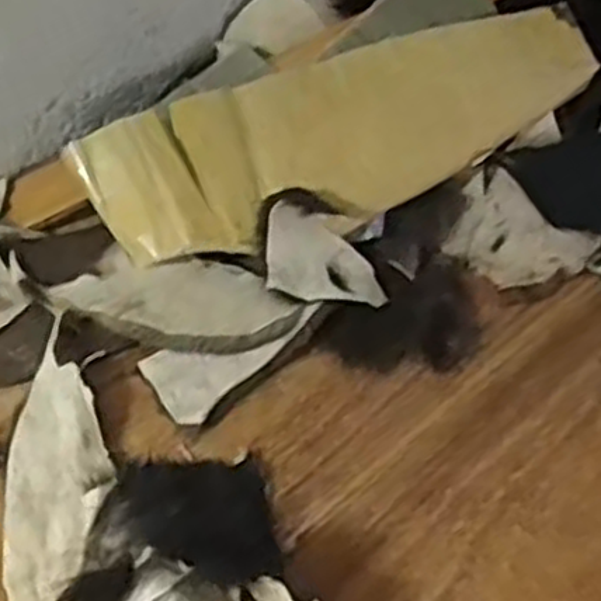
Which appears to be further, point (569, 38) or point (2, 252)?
point (569, 38)

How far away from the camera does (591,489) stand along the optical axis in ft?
2.00

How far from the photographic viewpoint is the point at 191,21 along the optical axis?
2.492ft

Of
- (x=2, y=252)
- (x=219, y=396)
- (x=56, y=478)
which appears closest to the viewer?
(x=56, y=478)

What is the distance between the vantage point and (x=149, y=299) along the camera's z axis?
668mm

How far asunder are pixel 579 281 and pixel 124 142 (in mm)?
354

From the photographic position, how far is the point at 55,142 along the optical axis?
733 millimetres

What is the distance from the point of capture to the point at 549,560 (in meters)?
0.57

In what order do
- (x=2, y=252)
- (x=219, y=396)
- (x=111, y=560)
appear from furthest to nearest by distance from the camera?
1. (x=2, y=252)
2. (x=219, y=396)
3. (x=111, y=560)

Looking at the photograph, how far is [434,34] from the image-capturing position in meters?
0.76

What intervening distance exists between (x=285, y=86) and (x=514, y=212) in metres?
0.20

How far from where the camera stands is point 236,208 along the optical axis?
690 millimetres

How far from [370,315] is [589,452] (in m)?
0.17

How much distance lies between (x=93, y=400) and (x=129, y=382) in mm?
40

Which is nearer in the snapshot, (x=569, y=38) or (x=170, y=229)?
(x=170, y=229)

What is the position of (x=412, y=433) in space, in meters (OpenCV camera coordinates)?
(0.071, 0.083, 0.624)

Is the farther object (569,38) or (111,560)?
(569,38)

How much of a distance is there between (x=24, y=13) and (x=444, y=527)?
1.399 feet

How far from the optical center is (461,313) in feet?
2.26

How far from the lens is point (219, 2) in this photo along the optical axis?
775mm

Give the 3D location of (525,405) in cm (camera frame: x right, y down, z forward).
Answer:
(15.0, 6.9, 65.7)

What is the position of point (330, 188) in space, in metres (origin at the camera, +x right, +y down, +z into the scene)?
(0.022, -0.082, 0.705)

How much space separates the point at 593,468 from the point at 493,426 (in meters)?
0.07
